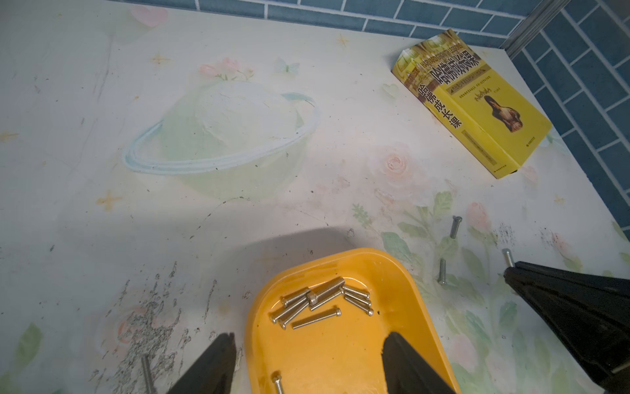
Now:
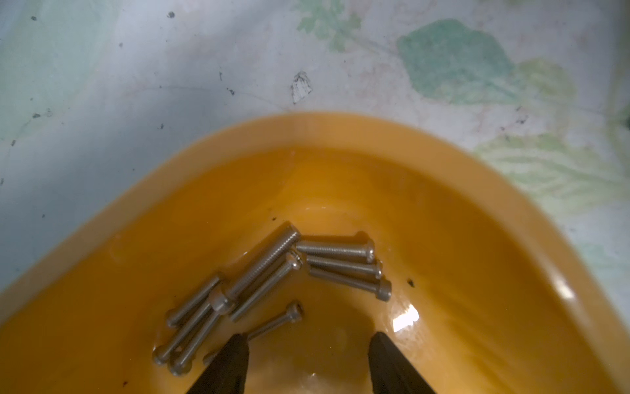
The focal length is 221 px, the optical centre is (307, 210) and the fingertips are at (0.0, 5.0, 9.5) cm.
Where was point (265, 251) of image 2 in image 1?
[330, 284]
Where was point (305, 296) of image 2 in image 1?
[340, 307]
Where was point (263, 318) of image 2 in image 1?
[322, 312]
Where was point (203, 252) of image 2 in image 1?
[304, 277]
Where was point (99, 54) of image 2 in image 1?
[279, 189]
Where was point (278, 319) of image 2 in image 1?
[331, 314]
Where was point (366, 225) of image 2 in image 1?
[366, 287]
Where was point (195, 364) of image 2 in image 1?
[288, 325]
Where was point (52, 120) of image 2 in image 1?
[249, 202]
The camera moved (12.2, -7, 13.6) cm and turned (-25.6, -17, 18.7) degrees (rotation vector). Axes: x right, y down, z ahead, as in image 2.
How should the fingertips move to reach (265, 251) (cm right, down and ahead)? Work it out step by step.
In image 1: (330, 284)
Lens distortion: small
Corrected for the turn = (330, 284) rotated by (25.6, 17, -18.7) degrees = (406, 162)
Shift in x = 406 - 265 = 141 px
Pixels from centre = 406 - 307 = 99 px
Depth = (focal length · move right - pixels from centre · move ahead) / shift = (221 · 12.2 - 99 · 13.6) / 141 = (2696.2 - 1346.4) / 141 = 1349.8 / 141 = 9.6 cm
Right of the camera = (x - centre x) · depth / focal length = (265 - 307) · 9.6 / 221 = -1.8 cm
Down from the camera = (y - centre y) · depth / focal length = (251 - 210) · 9.6 / 221 = 1.8 cm
From the fingertips = (right, down, depth) - fingertips = (-1.8, 1.8, 9.6) - (0.0, 5.0, 9.5) = (-1.8, -3.2, 0.1) cm
Between the fingers? no
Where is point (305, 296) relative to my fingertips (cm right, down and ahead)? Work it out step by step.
In image 1: (340, 307)
Lens distortion: small
Corrected for the turn = (340, 307) rotated by (25.6, 17, -18.7) degrees = (422, 181)
Shift in x = 422 - 305 = 117 px
Pixels from centre = 422 - 307 = 115 px
Depth = (focal length · move right - pixels from centre · move ahead) / shift = (221 · 12.2 - 115 · 13.6) / 117 = (2696.2 - 1564) / 117 = 1132.2 / 117 = 9.7 cm
Right of the camera ≈ -0.1 cm
Down from the camera ≈ 3.5 cm
From the fingertips = (right, down, depth) - fingertips = (-0.1, 3.5, 9.7) - (0.0, 5.0, 9.5) = (-0.1, -1.5, 0.2) cm
Between the fingers? maybe
